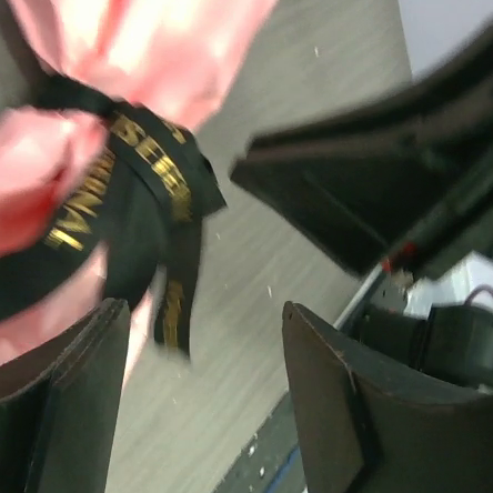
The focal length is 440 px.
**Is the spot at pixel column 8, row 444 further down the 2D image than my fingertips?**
yes

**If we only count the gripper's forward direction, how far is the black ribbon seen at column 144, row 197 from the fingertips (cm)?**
5.9 centimeters

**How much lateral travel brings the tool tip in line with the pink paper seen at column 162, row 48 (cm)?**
2.1 centimeters to the left

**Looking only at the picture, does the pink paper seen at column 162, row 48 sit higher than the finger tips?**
yes

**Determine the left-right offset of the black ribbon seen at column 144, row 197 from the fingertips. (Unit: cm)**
2.6 centimeters to the left

